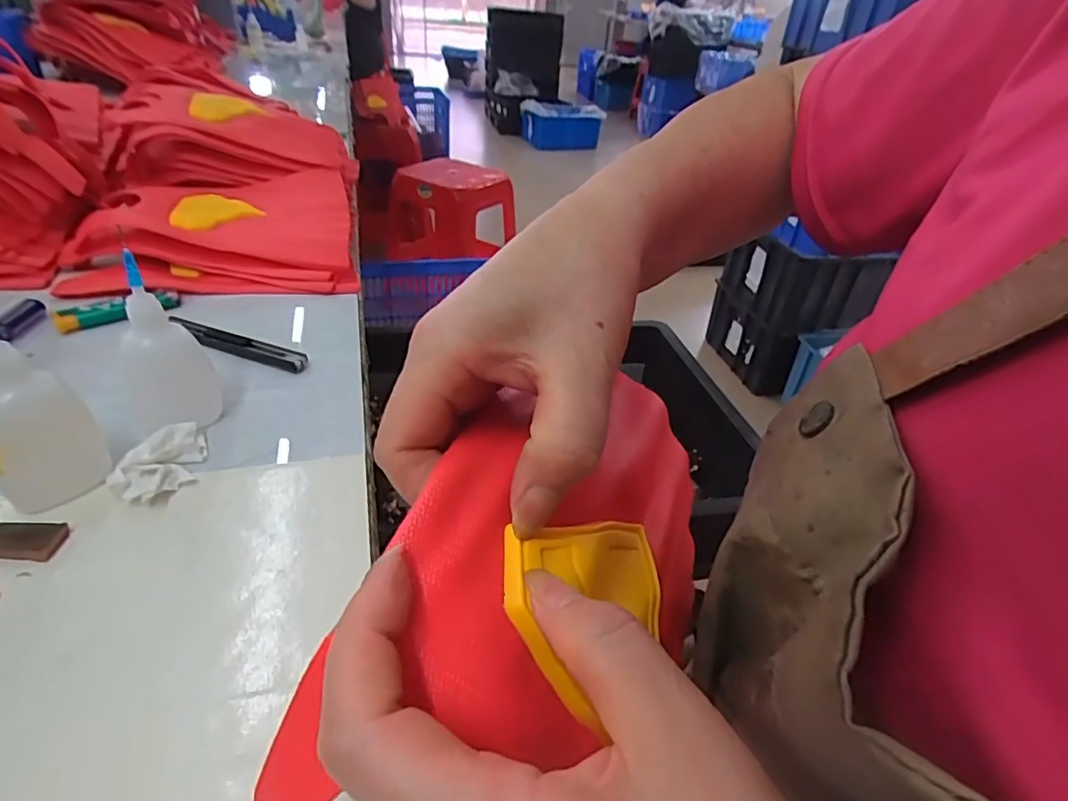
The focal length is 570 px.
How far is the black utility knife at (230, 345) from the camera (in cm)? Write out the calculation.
Edges: (171, 321), (307, 361)
Actual size across the view: about 10.0 cm
Size in the image = sqrt((307 - 171)^2 + (361 - 321)^2) = 142 px
Distance from the camera = focal length * actual size / size in the image = 570 * 10.0 / 142 = 40.1 cm
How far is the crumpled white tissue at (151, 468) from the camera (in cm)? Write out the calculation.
Edges: (109, 487), (206, 441)
Actual size across the view: about 5.6 cm
Size in the image = sqrt((206 - 109)^2 + (487 - 441)^2) = 107 px
Distance from the camera = focal length * actual size / size in the image = 570 * 5.6 / 107 = 29.8 cm
